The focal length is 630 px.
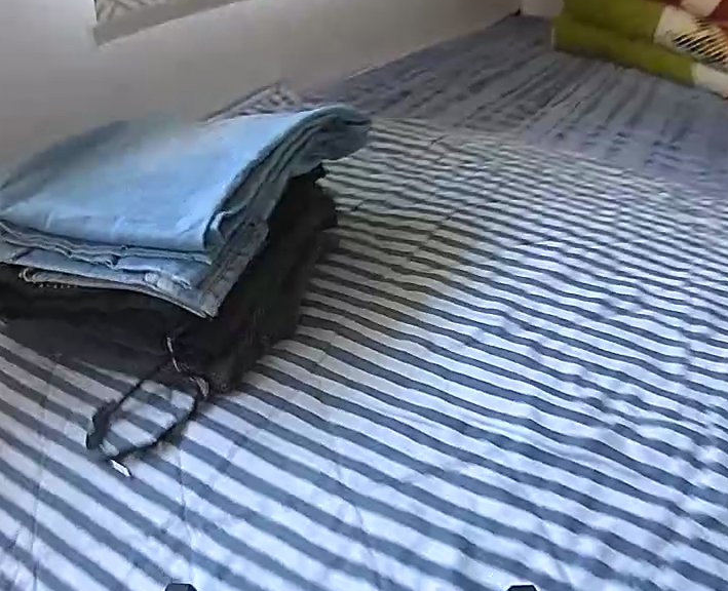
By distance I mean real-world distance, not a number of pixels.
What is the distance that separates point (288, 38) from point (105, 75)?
36.4 cm

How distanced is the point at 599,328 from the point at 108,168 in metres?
0.43

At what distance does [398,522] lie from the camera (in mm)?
349

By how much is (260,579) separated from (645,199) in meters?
0.63

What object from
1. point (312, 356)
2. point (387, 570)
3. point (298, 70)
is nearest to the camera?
point (387, 570)

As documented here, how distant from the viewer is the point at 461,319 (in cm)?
51.0

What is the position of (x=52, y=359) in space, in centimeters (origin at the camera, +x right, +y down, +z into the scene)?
(-26.3, 4.5, 48.8)

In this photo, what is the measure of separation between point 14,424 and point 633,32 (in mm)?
1429

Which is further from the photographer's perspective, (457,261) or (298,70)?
(298,70)

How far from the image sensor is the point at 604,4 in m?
1.29

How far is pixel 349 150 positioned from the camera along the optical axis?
1.897 feet

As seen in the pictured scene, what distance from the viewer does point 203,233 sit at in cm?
39.8

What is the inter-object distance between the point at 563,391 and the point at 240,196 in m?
0.27

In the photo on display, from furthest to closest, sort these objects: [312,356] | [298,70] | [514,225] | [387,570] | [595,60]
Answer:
[595,60] > [298,70] > [514,225] > [312,356] > [387,570]

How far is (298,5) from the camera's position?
94.8 centimetres

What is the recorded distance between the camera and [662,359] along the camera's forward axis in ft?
1.53

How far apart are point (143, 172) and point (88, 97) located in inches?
10.74

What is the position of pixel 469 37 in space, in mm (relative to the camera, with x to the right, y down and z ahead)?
(265, -669, 1507)

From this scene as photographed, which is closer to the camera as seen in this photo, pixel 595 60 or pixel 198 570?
pixel 198 570

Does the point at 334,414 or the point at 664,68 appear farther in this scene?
the point at 664,68

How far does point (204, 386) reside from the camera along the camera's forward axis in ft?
1.42

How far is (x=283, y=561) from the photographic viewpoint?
1.080 ft

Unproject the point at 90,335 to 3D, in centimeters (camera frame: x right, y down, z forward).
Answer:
(-22.0, 2.5, 47.7)
